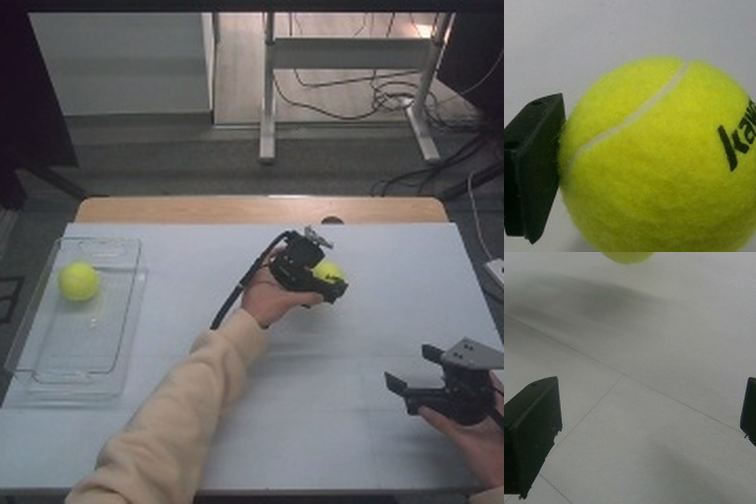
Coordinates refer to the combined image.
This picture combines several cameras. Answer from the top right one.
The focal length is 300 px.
### how far away is point <640, 49> from the yellow tennis ball at <668, 165>
Report lengths in mm. Answer in JSON.
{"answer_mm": 155}

### Depth to the yellow tennis ball at <668, 165>, please. Report lengths in mm. Answer in JSON.
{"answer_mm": 77}

### Depth to point <755, 223>, please. Report lengths in mm. Answer in JSON.
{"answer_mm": 87}

### What's the spatial distance between point <710, 20> and point <694, 112>, in mm? Answer in JSON.
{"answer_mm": 183}

### i need the depth for point <727, 95>
Report lengths in mm. Answer in JSON.
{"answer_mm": 87}

### Of the two, point <710, 20> and point <568, 91>, which one is farther back? Answer in JSON.
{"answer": "point <710, 20>"}

### Estimate the camera's range to point <694, 112>. Report lengths in mm. Answer in JSON.
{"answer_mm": 80}

